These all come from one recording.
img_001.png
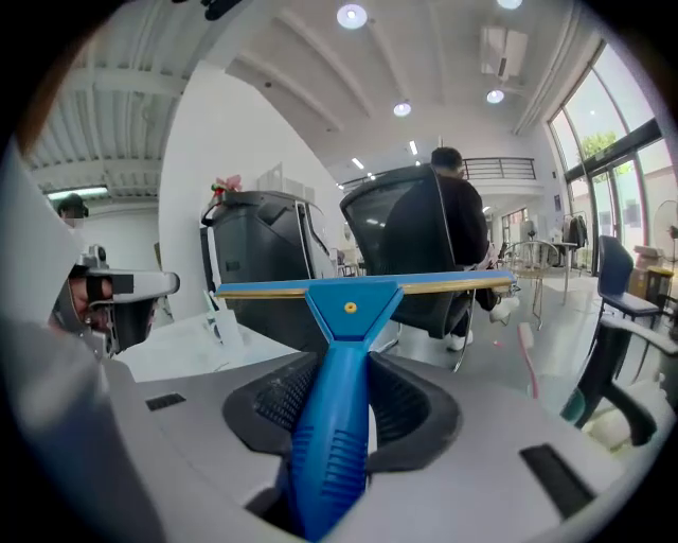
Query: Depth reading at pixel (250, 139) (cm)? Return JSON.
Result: {"estimate_cm": 158.2}
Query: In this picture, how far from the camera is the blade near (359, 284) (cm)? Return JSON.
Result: {"estimate_cm": 13.7}
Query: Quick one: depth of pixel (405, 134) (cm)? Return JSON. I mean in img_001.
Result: {"estimate_cm": 428.3}
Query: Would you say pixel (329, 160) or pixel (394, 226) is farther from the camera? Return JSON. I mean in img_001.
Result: {"estimate": "pixel (329, 160)"}
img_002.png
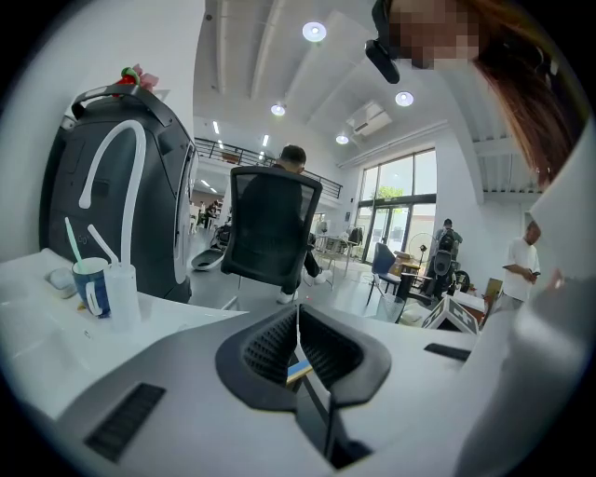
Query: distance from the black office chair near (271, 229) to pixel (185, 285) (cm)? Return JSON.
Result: {"estimate_cm": 71.3}
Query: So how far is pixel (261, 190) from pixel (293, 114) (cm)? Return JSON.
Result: {"estimate_cm": 638.2}
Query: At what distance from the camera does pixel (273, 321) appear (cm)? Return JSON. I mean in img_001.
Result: {"estimate_cm": 74.5}
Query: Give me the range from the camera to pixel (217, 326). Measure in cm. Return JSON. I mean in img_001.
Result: {"estimate_cm": 38.0}
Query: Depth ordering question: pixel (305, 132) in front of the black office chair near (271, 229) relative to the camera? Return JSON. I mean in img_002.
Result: {"estimate": false}
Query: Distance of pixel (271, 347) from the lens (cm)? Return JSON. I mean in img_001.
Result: {"estimate_cm": 36.9}
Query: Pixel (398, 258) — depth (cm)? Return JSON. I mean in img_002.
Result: {"estimate_cm": 387.4}
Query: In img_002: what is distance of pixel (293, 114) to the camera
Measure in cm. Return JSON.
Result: {"estimate_cm": 480.5}
